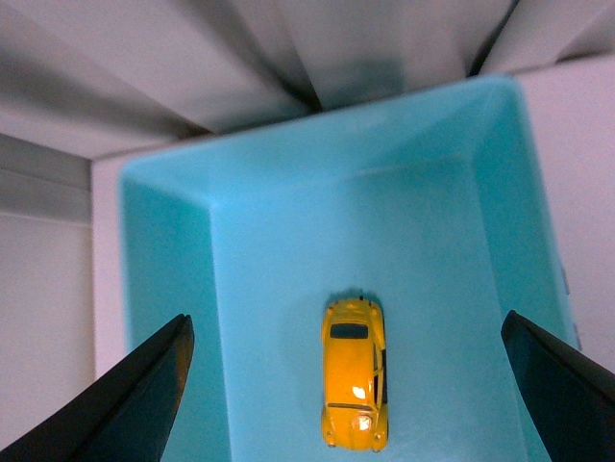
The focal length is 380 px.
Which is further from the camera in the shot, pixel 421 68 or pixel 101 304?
pixel 101 304

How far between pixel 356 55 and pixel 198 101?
0.347ft

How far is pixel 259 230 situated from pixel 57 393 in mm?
228

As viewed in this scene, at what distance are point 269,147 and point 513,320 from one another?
18.2 cm

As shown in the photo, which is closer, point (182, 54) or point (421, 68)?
point (182, 54)

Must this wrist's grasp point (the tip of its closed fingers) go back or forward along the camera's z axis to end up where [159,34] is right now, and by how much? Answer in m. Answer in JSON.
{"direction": "forward", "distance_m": 0.072}

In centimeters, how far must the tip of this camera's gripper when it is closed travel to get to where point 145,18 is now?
14.9

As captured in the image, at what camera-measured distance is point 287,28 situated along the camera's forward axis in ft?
0.651

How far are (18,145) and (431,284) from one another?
1.128 ft

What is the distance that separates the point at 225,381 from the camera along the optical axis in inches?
12.91

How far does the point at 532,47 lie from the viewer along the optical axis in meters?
0.253

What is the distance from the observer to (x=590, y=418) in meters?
0.074

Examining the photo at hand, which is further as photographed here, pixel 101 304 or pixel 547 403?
pixel 101 304

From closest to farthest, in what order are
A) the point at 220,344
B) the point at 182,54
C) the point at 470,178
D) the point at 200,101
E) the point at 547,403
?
the point at 547,403 < the point at 182,54 < the point at 200,101 < the point at 470,178 < the point at 220,344

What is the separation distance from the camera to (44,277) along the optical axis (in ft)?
1.081

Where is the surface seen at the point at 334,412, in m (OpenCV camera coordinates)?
(0.019, 0.119, 0.259)

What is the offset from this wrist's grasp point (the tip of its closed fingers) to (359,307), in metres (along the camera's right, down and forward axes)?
(0.030, 0.031, 0.183)

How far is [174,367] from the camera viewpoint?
0.088 meters

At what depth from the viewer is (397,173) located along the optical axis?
1.000 feet

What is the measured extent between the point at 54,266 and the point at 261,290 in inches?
7.42

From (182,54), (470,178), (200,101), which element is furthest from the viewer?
(470,178)

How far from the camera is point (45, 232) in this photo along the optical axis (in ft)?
1.093

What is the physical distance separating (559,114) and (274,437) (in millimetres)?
334

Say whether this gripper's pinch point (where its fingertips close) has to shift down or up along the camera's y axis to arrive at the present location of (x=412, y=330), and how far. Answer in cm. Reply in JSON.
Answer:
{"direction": "down", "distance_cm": 5.0}

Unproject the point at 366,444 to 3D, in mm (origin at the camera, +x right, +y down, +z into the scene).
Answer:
(40, 141, 259)

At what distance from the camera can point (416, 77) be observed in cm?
26.4

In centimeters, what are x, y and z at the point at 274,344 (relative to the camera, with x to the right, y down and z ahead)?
(-2.7, 8.9, 32.0)
